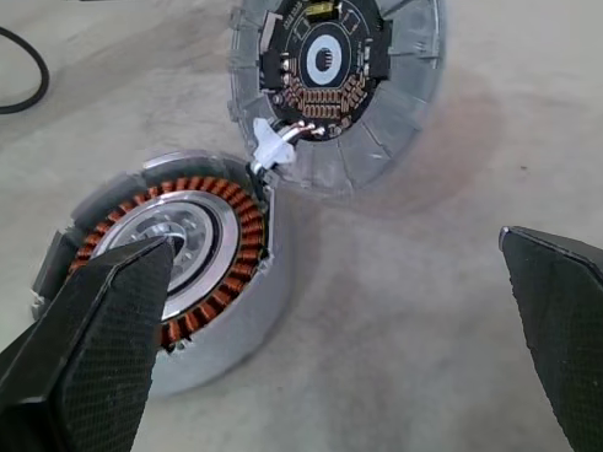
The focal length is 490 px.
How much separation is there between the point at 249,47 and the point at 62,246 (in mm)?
102

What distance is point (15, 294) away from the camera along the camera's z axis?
0.681ft

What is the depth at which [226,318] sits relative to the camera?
0.462 feet

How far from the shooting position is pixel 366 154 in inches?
5.58

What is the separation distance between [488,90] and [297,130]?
9.6 cm

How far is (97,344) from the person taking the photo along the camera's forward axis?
68mm

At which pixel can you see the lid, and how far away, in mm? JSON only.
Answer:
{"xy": [337, 65], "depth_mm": 151}

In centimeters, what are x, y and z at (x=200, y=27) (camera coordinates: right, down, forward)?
(-6.8, -13.4, 32.2)

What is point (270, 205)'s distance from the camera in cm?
16.3

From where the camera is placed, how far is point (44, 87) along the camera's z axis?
32.0cm

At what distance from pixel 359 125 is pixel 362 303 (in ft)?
0.196

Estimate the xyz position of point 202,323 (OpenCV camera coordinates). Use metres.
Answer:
(-0.031, 0.030, 0.151)

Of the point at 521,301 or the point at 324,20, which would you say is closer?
the point at 521,301

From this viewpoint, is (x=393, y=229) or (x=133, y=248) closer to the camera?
(x=133, y=248)

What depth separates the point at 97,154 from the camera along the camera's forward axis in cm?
25.9

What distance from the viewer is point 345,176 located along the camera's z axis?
14.8 centimetres

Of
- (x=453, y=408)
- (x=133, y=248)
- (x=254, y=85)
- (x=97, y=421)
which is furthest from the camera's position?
(x=254, y=85)

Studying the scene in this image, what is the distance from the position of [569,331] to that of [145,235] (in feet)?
0.463

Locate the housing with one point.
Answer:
(179, 249)
